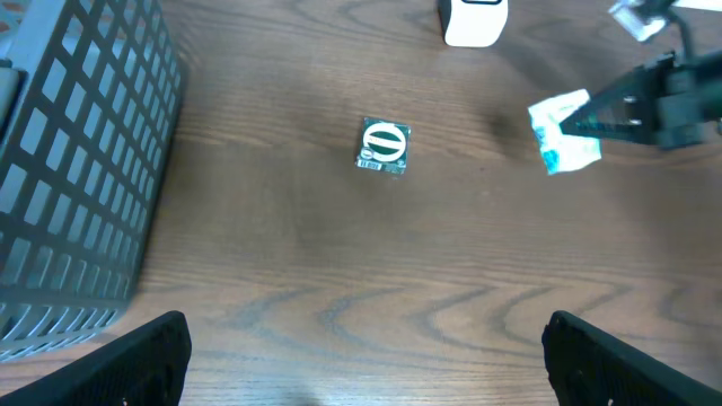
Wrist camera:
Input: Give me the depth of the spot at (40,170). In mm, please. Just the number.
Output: 221
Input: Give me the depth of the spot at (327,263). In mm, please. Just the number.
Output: 444
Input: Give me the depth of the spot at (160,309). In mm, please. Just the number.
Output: 403
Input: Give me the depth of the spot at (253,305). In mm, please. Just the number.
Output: 417
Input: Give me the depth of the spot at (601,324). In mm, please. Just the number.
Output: 464
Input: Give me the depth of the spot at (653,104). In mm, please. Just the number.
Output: 311
